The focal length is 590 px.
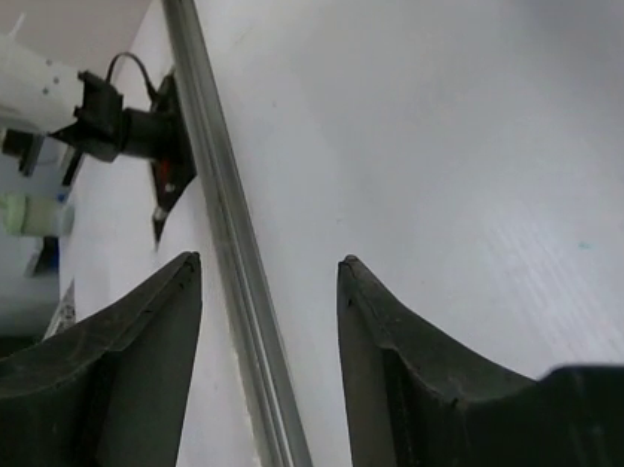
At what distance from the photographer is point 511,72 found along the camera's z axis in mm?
332

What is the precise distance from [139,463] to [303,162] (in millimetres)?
416

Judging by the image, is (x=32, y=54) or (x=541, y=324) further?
(x=32, y=54)

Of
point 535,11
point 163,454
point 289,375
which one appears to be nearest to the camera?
point 163,454

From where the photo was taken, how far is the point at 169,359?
4.46 inches

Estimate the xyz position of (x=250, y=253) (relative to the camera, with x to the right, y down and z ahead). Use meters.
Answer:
(-0.058, 0.018, 0.555)

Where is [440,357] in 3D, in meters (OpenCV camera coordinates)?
(0.018, 0.018, 0.085)

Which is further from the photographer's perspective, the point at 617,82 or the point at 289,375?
the point at 289,375

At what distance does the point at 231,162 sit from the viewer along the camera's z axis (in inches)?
24.30

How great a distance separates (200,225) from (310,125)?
0.674ft

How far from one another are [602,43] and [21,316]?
2.69 meters

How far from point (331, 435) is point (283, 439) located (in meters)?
0.06

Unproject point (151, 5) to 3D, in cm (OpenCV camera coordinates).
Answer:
(-25.7, -36.4, 89.7)

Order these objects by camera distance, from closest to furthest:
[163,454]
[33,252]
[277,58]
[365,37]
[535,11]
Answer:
[163,454] → [535,11] → [365,37] → [277,58] → [33,252]

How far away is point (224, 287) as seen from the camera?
0.58 metres

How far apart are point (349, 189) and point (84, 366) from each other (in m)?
0.37

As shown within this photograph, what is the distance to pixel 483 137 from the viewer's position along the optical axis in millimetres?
344

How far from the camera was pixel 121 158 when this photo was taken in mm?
942

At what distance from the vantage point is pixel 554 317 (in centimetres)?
29.6

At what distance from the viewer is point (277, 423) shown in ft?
1.59

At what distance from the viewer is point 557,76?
307mm

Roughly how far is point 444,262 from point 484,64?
12.2 centimetres

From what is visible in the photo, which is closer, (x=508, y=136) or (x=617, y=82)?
(x=617, y=82)
